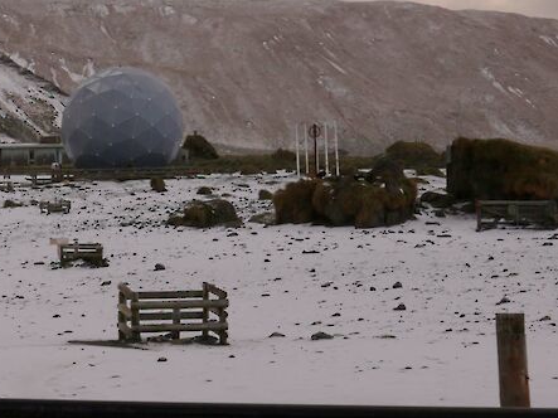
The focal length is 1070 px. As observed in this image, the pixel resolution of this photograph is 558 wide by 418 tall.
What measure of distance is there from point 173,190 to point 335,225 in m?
16.2

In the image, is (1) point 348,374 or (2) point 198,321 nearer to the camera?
(1) point 348,374

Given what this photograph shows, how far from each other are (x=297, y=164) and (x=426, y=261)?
32.3m

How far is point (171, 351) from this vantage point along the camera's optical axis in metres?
13.3

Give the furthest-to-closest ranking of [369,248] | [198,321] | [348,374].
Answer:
1. [369,248]
2. [198,321]
3. [348,374]

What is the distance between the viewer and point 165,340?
14.2m

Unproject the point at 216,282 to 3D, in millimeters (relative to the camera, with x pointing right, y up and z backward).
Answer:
(-1179, -1336, -20105)

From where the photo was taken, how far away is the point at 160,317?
1416 centimetres

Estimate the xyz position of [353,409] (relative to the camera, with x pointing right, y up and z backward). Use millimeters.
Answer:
(156, -486, -2815)

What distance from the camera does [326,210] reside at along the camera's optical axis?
2972cm

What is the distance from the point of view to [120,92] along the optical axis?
63049 millimetres

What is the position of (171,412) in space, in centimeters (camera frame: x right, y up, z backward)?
(-27, -51, -275)

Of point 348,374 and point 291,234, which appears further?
point 291,234

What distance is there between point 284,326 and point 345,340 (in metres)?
1.45

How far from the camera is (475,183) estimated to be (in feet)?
104

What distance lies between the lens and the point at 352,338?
48.6ft

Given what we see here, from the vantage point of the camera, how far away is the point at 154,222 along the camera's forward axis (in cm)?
3083

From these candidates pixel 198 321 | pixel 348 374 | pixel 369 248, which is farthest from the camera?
pixel 369 248

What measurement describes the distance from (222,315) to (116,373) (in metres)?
2.58

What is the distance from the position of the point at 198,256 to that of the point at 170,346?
997 cm

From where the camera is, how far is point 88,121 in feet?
205

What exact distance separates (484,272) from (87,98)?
45.6m
